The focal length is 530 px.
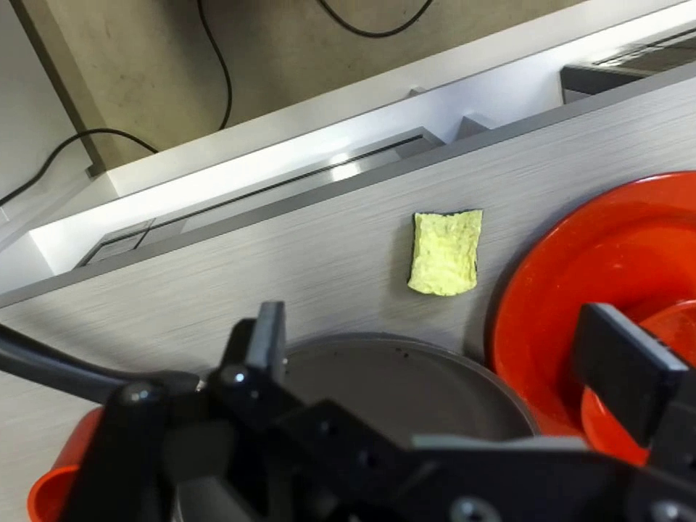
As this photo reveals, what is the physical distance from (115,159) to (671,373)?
1.330 metres

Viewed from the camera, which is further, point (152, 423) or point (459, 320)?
point (459, 320)

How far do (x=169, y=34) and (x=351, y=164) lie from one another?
694 millimetres

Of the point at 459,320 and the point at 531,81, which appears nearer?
the point at 459,320

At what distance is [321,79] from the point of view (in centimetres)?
124.2

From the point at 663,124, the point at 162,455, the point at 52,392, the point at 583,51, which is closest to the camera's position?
the point at 162,455

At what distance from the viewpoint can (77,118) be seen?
121.0 centimetres

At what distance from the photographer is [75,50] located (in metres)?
1.164

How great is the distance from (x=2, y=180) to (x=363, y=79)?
779mm

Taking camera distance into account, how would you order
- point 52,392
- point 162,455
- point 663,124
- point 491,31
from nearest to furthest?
point 162,455 → point 663,124 → point 52,392 → point 491,31

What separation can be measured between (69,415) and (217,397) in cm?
43.9

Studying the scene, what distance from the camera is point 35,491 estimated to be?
414 mm

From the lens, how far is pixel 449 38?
1.234m

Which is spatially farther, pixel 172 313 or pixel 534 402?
pixel 534 402

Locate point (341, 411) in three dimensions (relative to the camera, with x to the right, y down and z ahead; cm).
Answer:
(-0.1, 2.8, 9.8)

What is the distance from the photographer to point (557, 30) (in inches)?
44.53

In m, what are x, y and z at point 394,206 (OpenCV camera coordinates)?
(0.035, -0.041, 0.409)

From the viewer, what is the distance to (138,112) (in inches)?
48.32

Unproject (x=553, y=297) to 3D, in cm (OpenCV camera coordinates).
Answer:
(16.5, 3.0, 43.6)

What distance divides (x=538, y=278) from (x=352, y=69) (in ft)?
3.099

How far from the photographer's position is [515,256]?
0.432 m

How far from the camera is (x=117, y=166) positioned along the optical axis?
1.266 m

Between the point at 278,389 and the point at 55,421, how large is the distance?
17.91 inches
